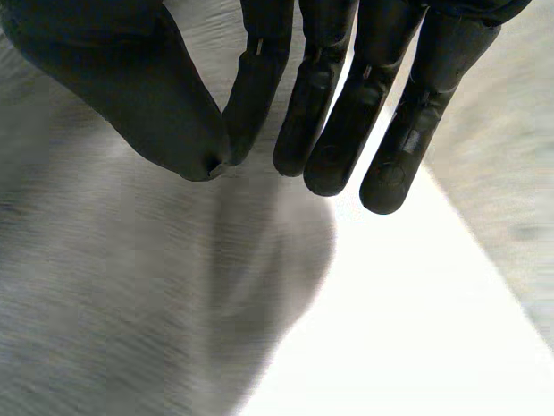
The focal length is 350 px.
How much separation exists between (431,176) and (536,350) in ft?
0.92

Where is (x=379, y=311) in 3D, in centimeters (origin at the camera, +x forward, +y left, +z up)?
(30.9, -8.9, -9.1)

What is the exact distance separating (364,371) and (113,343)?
0.581 feet

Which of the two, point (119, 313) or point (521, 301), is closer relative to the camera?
point (119, 313)

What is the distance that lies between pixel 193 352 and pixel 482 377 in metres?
0.30

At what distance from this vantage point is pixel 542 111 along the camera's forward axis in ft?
1.55

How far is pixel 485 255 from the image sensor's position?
0.53 metres

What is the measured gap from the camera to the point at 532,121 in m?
0.48

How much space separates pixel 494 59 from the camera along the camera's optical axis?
51.4cm

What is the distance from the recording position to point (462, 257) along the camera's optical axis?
0.48m

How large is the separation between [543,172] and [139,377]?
54.2 cm

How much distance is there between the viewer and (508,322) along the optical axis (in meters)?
0.45

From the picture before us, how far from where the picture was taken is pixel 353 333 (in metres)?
0.28

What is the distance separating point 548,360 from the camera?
455 millimetres

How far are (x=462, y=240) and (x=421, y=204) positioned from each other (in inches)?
3.36

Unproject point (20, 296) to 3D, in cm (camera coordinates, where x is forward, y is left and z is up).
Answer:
(16.6, 12.2, -4.2)

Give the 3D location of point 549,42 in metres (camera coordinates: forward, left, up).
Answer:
(0.467, -0.364, 0.221)

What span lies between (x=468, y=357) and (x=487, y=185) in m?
0.28

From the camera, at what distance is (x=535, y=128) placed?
18.90 inches

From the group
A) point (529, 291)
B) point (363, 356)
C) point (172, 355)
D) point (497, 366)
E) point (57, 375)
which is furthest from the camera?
point (529, 291)

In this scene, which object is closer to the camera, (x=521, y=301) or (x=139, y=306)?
(x=139, y=306)

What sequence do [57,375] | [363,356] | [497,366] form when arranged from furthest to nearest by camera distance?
1. [497,366]
2. [363,356]
3. [57,375]
